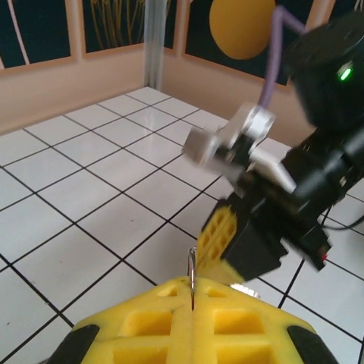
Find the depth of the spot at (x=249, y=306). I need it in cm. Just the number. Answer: 7.2
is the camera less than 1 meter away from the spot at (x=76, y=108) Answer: yes
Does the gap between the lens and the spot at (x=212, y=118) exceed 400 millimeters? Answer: yes
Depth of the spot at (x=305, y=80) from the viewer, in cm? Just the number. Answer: 20.6
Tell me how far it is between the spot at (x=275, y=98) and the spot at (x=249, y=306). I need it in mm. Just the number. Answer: 753
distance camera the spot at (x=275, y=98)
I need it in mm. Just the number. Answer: 751
